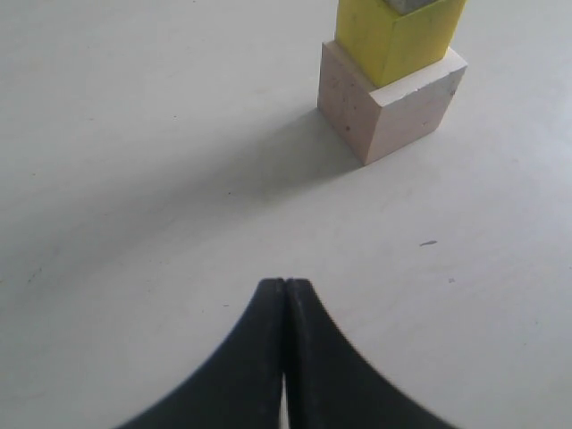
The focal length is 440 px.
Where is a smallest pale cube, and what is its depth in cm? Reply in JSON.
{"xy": [378, 121], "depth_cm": 32.8}
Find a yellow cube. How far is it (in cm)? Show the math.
Location: (391, 45)
Edge pixels: (338, 43), (449, 43)
Size in pixels = 449 − 338 = 111 px
True size ≈ 8.0 cm
Distance = focal length × true size ÷ size in pixels = 440 × 8.0 ÷ 111 = 31.7 cm
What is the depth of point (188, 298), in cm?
32.6
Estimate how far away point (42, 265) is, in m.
0.341
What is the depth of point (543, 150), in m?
0.387
